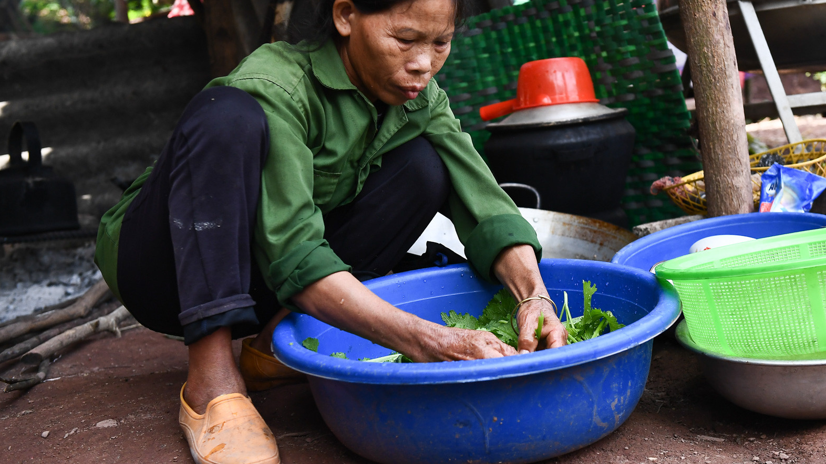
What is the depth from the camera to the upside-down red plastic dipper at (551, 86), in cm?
265.4
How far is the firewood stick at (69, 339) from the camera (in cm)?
229.5
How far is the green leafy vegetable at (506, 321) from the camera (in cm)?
159.3
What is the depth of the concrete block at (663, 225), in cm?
226.4
